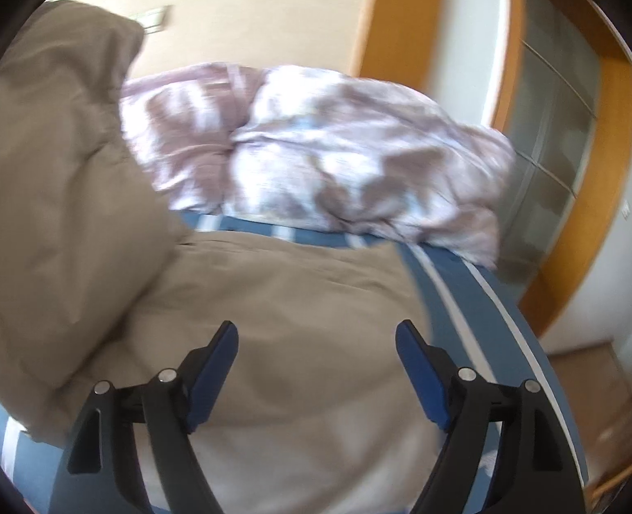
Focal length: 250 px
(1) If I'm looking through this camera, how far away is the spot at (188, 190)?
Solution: Roughly 38.9 cm
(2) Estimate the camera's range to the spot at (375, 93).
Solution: Roughly 36.5 cm
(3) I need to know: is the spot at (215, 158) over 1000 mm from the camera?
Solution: No
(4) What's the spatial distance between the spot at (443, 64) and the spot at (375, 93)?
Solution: Roughly 25.3 cm
